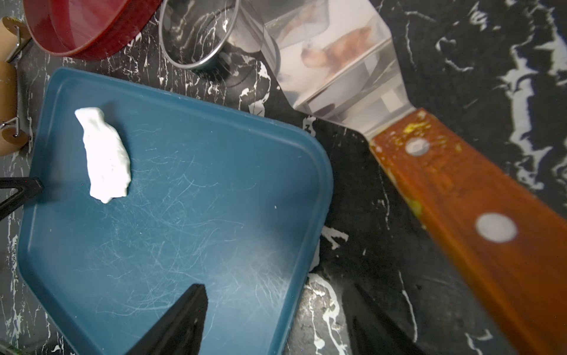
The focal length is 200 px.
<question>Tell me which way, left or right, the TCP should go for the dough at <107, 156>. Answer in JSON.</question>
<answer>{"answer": "left"}</answer>
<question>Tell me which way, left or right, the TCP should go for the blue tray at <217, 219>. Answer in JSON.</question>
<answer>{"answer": "left"}</answer>
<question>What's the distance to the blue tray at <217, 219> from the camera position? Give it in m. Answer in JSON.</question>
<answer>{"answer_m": 0.157}</answer>
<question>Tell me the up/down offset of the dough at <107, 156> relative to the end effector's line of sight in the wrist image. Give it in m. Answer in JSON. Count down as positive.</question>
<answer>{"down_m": -0.018}</answer>
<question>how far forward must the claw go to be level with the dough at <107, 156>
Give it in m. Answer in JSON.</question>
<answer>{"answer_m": 0.127}</answer>
